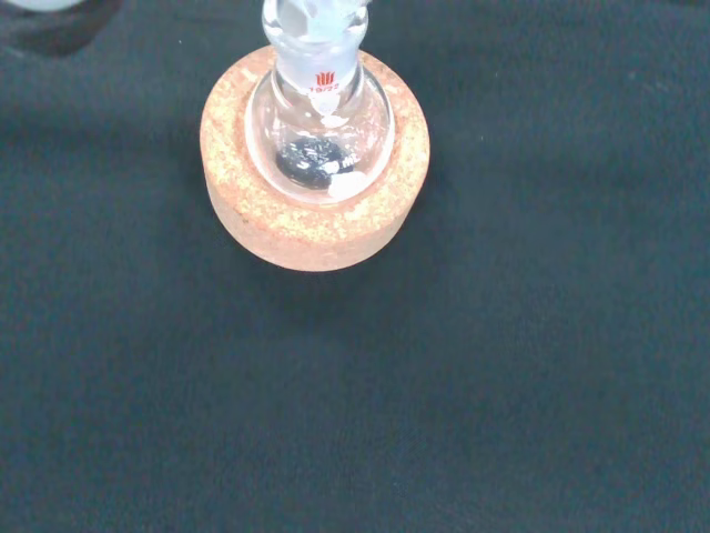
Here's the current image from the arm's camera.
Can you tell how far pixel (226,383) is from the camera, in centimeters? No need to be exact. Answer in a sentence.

The distance between the lens and pixel (226,383) is 23 cm.

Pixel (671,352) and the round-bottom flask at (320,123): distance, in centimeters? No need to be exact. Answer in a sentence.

The segment joining pixel (671,352) and the round-bottom flask at (320,123) has a length of 16 cm.

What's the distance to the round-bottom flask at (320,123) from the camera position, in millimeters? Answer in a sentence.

The round-bottom flask at (320,123) appears at a camera distance of 207 mm.

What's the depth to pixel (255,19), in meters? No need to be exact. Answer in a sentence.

Looking through the camera, pixel (255,19) is about 0.27 m away.

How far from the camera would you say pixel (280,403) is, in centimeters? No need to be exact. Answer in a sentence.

Seen from the camera, pixel (280,403) lies at a depth of 23 cm.

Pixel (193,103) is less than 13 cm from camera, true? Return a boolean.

False

